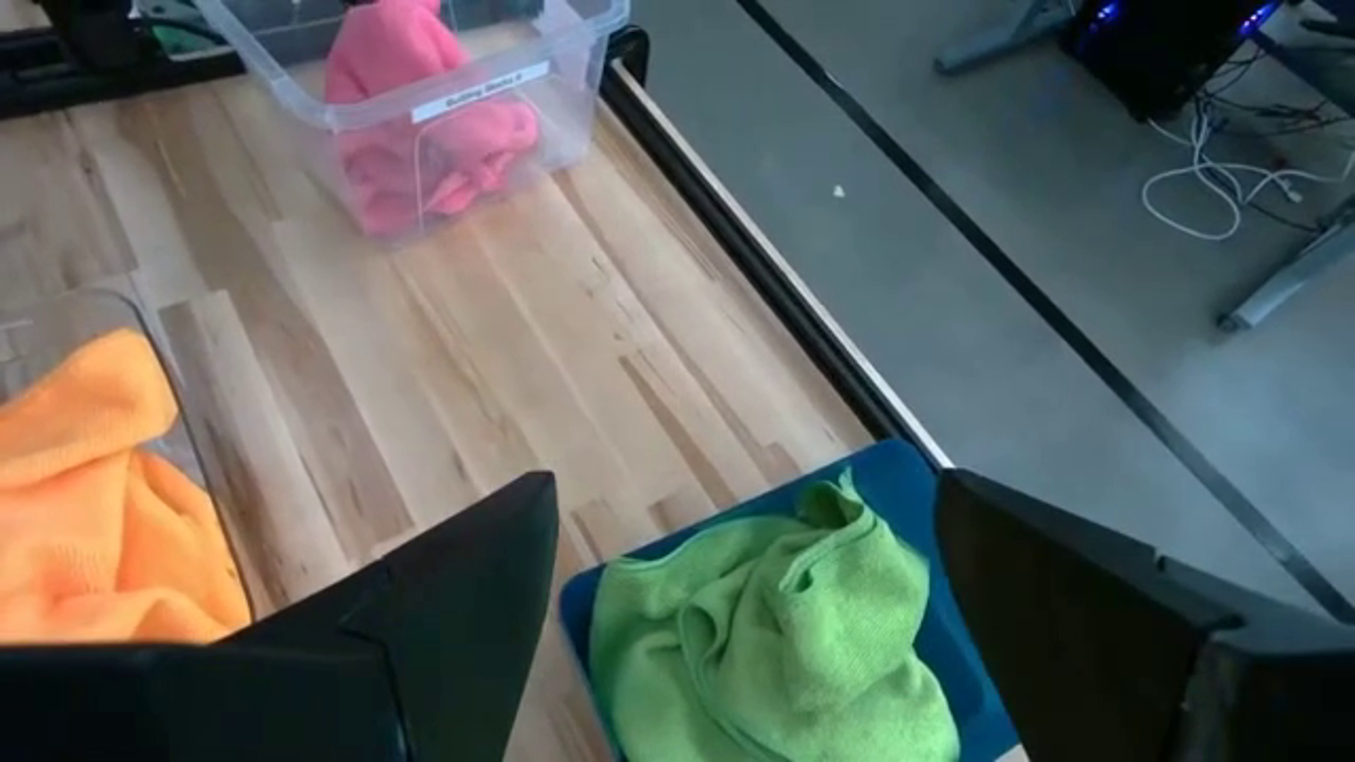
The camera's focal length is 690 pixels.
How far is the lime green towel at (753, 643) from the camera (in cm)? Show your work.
Physical size ≈ 18.1 cm
Opposite edges: (594, 673), (921, 613)
Apparent size = √((921 − 594)² + (673 − 613)²) = 332 px
Distance = focal length × physical size / apparent size = 690 × 18.1 / 332 = 37.6 cm
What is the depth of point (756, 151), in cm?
197.5
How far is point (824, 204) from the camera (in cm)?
191.6
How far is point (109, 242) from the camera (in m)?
0.496
